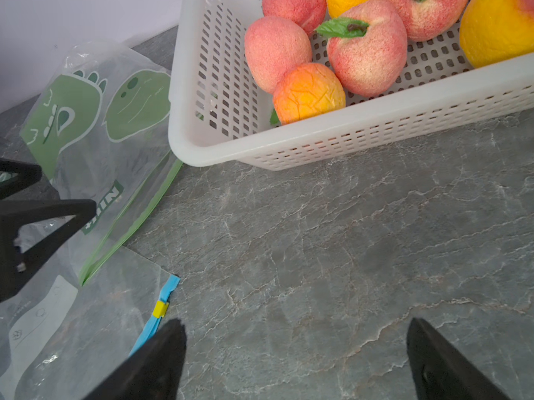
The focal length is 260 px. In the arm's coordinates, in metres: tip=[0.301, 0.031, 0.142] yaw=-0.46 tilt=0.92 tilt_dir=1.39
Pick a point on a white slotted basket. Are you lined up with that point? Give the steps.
White slotted basket: pixel (440, 96)
Going straight down, the gripper lands at: (350, 322)
Offset right in the picture ≈ 0.070 m
Offset up in the picture ≈ 0.105 m
Picture right, in the arm's axes = (cos(yaw), sin(yaw)) = (cos(-0.46), sin(-0.46)) = (0.896, -0.444)
Picture up, in the arm's axes = (-sin(yaw), cos(yaw)) = (0.444, 0.896)
Move = offset right × picture right + offset up × picture up = 0.070 × (0.896, -0.444) + 0.105 × (0.444, 0.896) = (0.109, 0.063) m
Target = tip + move = (0.301, 0.031) + (0.109, 0.063) = (0.410, 0.094) m
Length of the move = √(0.109² + 0.063²) = 0.126 m
Lined up (within 0.02 m)? 0.126 ≥ 0.02, so no
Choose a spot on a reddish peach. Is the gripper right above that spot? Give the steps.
Reddish peach: pixel (368, 59)
Going straight down, the gripper lands at: (350, 322)
Offset right in the picture ≈ 0.037 m
Offset up in the picture ≈ 0.182 m
Picture right, in the arm's axes = (cos(yaw), sin(yaw)) = (cos(-0.46), sin(-0.46)) = (0.896, -0.444)
Picture up, in the arm's axes = (-sin(yaw), cos(yaw)) = (0.444, 0.896)
Move = offset right × picture right + offset up × picture up = 0.037 × (0.896, -0.444) + 0.182 × (0.444, 0.896) = (0.114, 0.147) m
Target = tip + move = (0.301, 0.031) + (0.114, 0.147) = (0.415, 0.178) m
Length of the move = √(0.114² + 0.147²) = 0.186 m
Lined up (within 0.02 m)? 0.186 ≥ 0.02, so no
